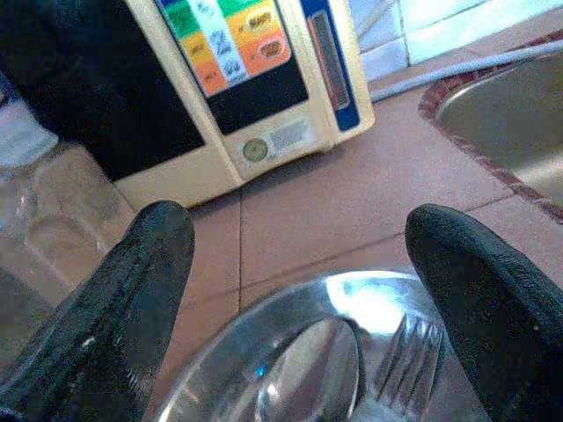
Determine whether the steel spoon is positioned farther from the camera than the surface at x=197, y=12.
No.
I'd like to know the distance between the surface at x=259, y=402 and the surface at x=446, y=243. Use a full sentence.
The segment joining the surface at x=259, y=402 and the surface at x=446, y=243 has a length of 11.8 cm.
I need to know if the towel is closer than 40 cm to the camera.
I can't tell, because I don't see any towel.
Distance from camera to the surface at x=237, y=301: does it exceed 40 cm?
No.
